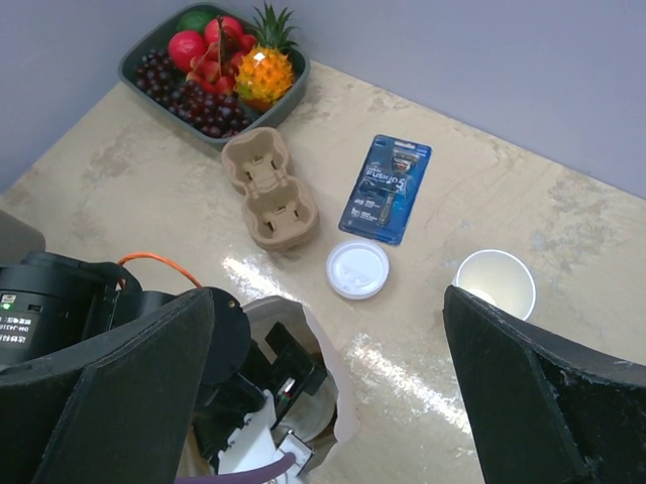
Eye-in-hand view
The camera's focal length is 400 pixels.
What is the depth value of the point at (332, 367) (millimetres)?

That's 343 mm.

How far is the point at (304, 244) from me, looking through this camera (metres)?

The camera is 0.641 m from the point at (304, 244).

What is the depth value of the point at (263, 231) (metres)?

It's about 0.598 m away.

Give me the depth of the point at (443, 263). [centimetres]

Close to 60.2 cm.

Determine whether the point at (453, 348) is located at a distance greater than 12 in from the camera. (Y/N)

N

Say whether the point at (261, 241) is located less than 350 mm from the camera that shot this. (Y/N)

N

